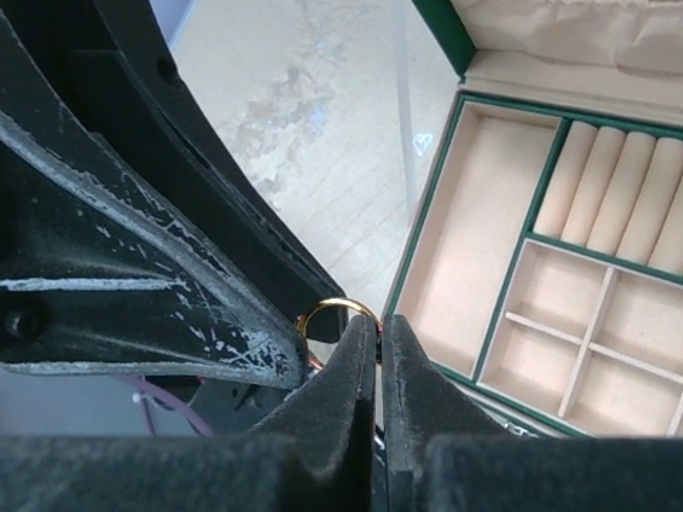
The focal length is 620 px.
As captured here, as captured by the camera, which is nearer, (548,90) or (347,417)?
(347,417)

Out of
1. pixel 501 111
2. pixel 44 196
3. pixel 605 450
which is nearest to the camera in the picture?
pixel 605 450

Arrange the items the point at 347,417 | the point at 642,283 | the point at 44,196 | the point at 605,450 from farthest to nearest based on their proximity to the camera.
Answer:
the point at 642,283, the point at 44,196, the point at 347,417, the point at 605,450

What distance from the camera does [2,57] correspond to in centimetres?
12.8

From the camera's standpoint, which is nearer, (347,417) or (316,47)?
(347,417)

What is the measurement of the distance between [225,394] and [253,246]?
392mm

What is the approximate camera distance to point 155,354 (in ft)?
0.494

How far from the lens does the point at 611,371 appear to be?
0.978ft

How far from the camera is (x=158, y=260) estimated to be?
0.140 metres

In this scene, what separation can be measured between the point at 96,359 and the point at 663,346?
0.252m

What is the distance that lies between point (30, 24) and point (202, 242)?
66mm

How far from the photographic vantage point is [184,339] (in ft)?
0.483

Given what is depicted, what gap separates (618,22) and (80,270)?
0.243 metres

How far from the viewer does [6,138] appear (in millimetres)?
126

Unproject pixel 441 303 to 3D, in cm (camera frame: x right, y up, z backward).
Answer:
(6.0, -2.9, -36.7)

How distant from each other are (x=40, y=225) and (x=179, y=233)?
0.036 m

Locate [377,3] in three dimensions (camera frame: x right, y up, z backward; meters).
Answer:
(0.029, 0.198, -0.486)

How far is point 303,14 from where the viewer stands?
0.539 m

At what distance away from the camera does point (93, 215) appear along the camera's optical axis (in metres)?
0.141

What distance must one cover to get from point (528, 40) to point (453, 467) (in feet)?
1.048

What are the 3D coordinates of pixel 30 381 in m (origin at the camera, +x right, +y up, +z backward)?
(-0.356, -0.145, -0.732)

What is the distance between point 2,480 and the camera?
34 mm

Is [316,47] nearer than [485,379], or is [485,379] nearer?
[485,379]
